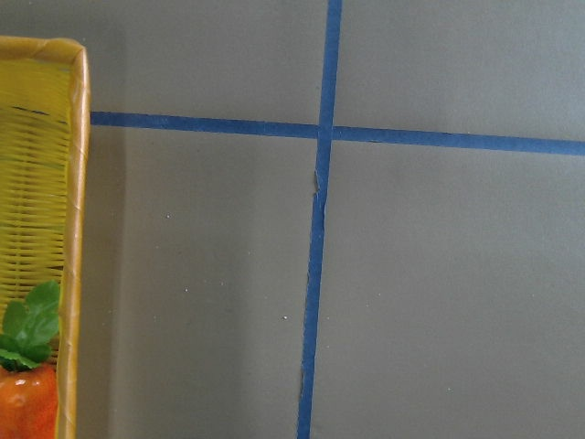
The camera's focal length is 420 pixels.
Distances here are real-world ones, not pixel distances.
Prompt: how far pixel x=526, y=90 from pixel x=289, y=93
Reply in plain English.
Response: Straight line: 172 mm.

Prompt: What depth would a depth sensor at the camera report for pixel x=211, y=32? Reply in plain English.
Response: 304 mm, roughly.

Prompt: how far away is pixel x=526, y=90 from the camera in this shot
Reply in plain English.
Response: Close to 305 mm.

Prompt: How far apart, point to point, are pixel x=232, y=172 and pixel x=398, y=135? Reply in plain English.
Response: That's roughly 125 mm.

